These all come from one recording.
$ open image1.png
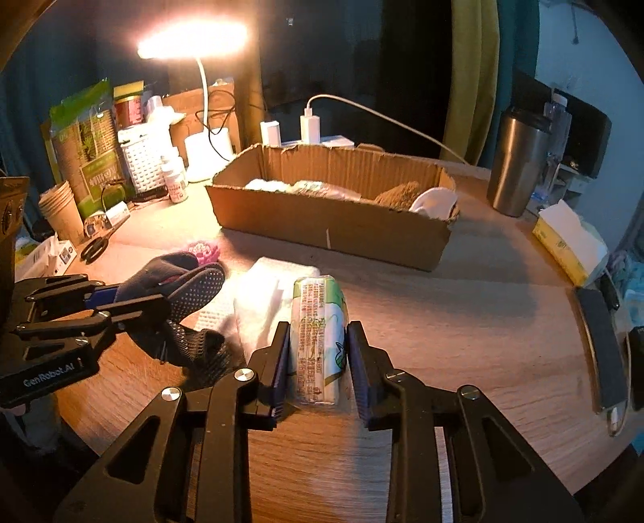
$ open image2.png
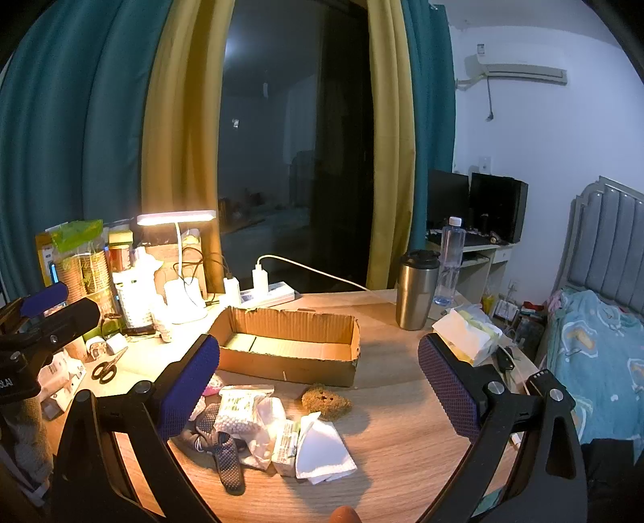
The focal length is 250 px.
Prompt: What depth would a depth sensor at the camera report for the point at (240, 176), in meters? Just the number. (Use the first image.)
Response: 0.311

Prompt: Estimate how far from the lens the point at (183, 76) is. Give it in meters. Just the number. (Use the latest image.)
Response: 0.527

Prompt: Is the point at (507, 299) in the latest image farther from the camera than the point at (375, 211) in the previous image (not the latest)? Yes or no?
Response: yes

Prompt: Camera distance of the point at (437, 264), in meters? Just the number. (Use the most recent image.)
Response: 0.461

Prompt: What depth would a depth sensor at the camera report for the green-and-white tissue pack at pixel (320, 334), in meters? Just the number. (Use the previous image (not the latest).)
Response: 0.105

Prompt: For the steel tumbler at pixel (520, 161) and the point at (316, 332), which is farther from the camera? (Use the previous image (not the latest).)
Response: steel tumbler at pixel (520, 161)

